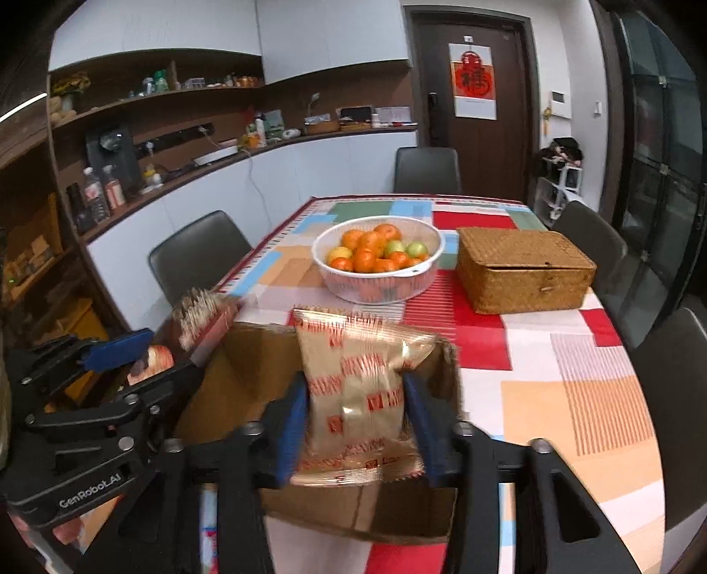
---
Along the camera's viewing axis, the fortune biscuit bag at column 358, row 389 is 10.6 cm out.
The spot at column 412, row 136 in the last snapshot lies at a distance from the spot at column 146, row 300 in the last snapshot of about 174.0 cm.
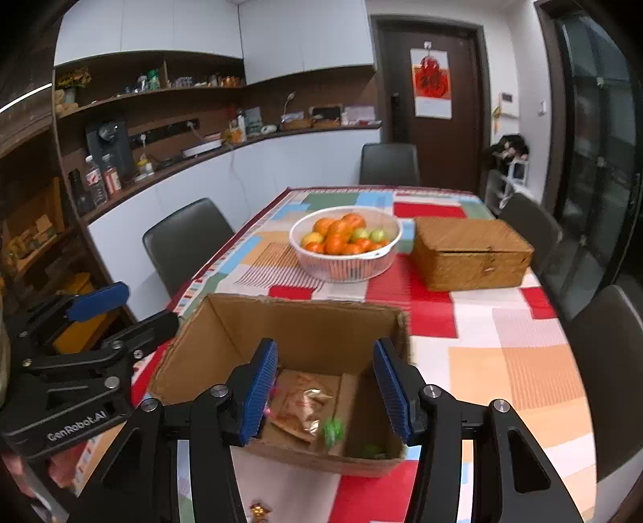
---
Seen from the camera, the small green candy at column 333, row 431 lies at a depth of 25.1 cm.
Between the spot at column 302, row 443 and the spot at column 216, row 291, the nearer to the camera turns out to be the spot at column 302, row 443.
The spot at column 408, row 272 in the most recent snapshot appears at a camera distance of 52.1 cm.
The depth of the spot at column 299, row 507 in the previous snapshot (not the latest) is 22.5 cm.
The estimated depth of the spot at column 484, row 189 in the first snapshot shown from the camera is 200.9 cm.
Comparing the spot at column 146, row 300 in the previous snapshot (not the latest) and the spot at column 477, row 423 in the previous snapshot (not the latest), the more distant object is the spot at column 146, row 300 in the previous snapshot (not the latest).
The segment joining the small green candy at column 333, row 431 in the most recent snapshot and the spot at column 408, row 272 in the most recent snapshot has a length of 37.2 cm.
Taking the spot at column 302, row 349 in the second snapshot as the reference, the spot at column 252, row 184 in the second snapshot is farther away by 135.7 cm.
